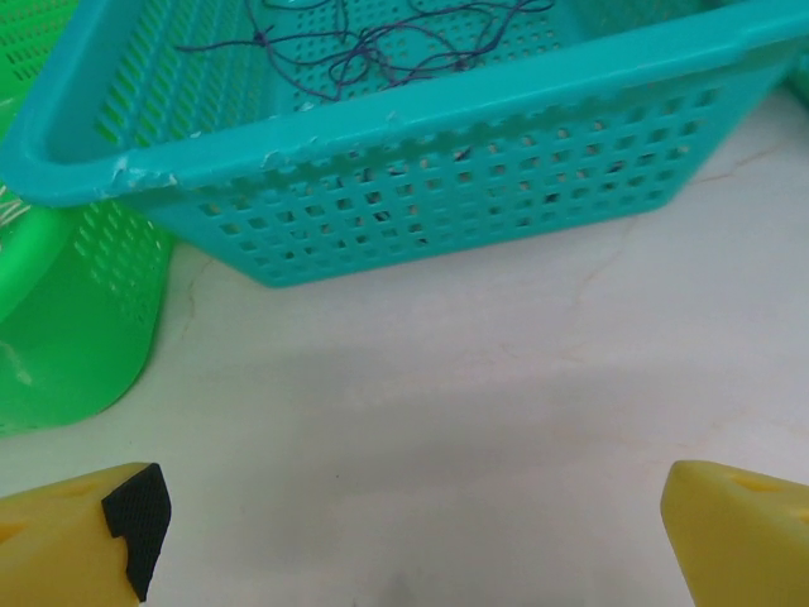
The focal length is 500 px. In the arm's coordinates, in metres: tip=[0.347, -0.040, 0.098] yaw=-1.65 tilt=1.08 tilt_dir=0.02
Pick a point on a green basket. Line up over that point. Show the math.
Green basket: pixel (63, 342)
Where the gripper would land: (464, 558)
Error right in the image ≈ -0.130 m
Error up in the image ≈ 0.065 m
Image right, in the arm's axes = (cos(yaw), sin(yaw)) = (cos(-1.65), sin(-1.65)) = (-0.079, -0.997)
Image up, in the arm's axes = (-sin(yaw), cos(yaw)) = (0.997, -0.079)
Move = error right · image right + error up · image up = -0.130 · (-0.079, -0.997) + 0.065 · (0.997, -0.079) = (0.075, 0.124) m
Goal = tip + move = (0.347, -0.040) + (0.075, 0.124) = (0.422, 0.084) m
Distance to move = √(0.075² + 0.124²) = 0.145 m
Lined up before the move (within 0.02 m)? 0.145 ≥ 0.02, so no
